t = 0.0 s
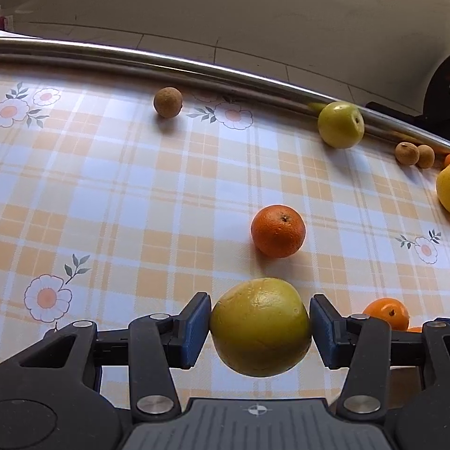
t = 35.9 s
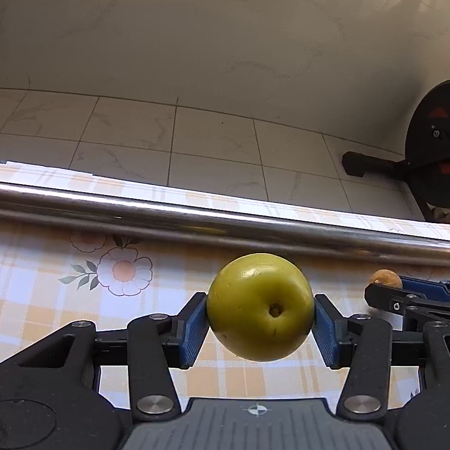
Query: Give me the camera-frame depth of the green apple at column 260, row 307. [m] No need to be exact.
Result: 0.13
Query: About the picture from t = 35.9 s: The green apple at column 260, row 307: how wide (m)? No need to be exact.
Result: 0.04
